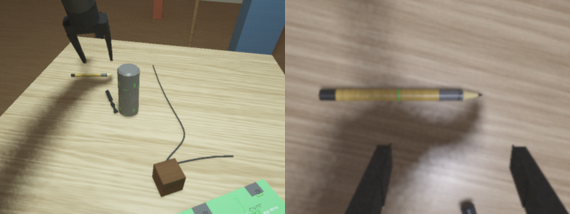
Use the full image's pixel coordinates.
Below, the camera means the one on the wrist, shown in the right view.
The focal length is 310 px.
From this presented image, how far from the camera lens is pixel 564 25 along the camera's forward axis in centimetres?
26.2

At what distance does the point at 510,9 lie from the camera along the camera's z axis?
25.8cm

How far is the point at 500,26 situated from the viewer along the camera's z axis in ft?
0.848

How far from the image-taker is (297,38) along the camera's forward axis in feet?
0.814

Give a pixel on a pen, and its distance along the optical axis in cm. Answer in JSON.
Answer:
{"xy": [394, 94], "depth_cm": 24.8}

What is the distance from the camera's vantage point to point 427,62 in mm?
257

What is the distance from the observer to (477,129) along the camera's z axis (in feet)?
0.870

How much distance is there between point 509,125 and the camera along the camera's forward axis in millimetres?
267
